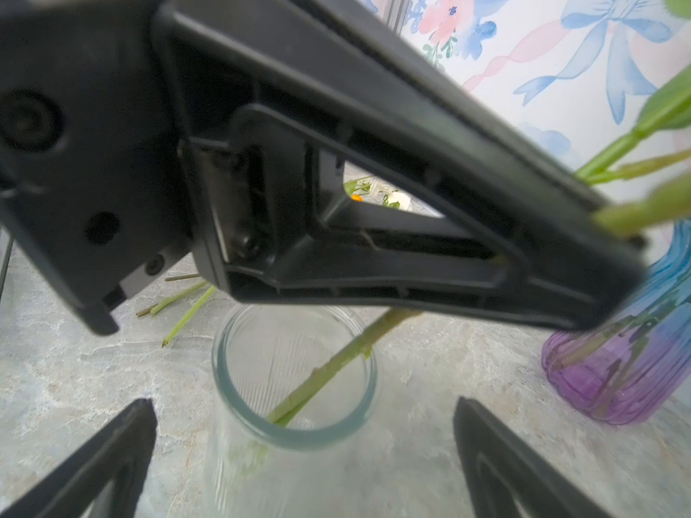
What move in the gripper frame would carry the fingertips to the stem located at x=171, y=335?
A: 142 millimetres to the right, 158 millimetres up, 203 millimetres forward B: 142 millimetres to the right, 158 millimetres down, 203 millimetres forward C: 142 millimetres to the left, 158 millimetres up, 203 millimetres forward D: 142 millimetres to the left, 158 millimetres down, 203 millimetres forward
D
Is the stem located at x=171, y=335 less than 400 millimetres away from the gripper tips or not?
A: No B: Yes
B
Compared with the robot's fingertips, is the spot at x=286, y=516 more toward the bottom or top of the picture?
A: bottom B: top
A
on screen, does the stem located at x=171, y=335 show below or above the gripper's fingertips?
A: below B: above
B
